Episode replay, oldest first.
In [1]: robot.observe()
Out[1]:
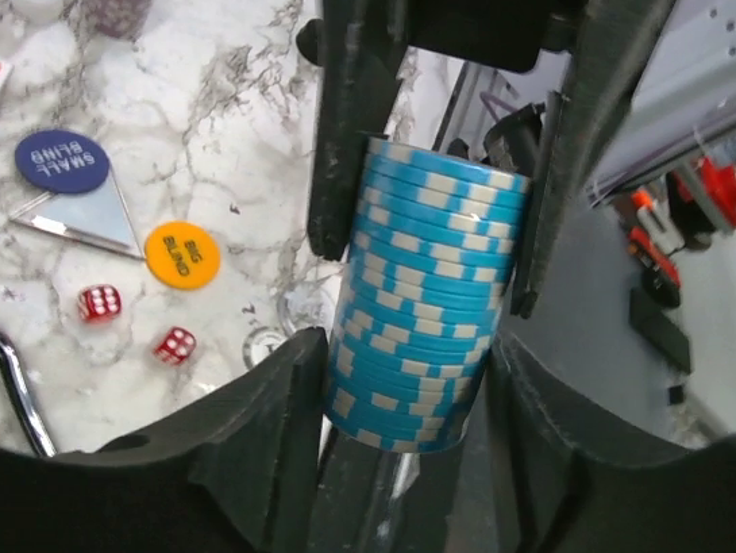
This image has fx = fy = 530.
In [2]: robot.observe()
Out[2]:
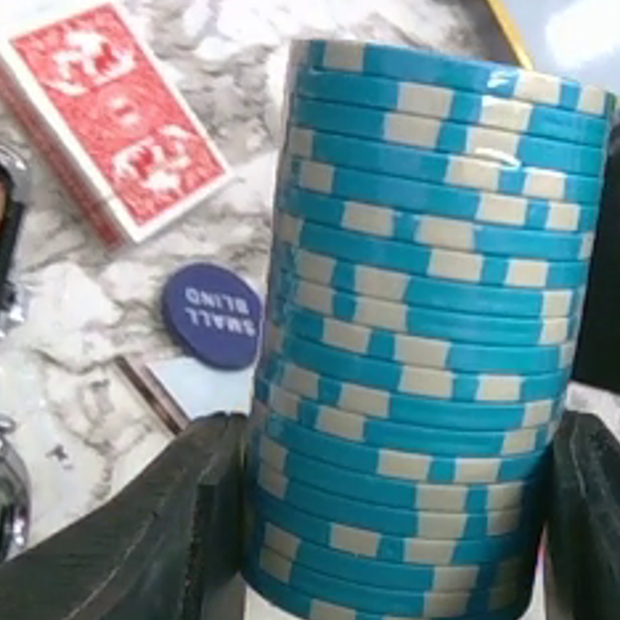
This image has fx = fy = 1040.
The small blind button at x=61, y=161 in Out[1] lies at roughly 31.7 cm from the camera.
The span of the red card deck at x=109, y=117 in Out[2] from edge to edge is 8.7 cm.
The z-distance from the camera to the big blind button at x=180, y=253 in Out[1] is 35.4 cm.
